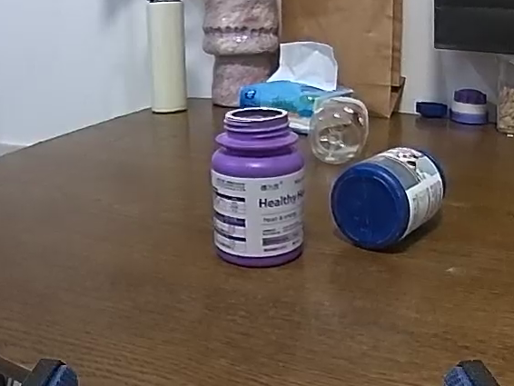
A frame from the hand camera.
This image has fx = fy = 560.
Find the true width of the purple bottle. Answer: 2.4 inches
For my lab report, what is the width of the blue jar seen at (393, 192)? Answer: 2.4 inches
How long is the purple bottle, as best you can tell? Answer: 4.1 inches
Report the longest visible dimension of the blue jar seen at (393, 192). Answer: 3.6 inches
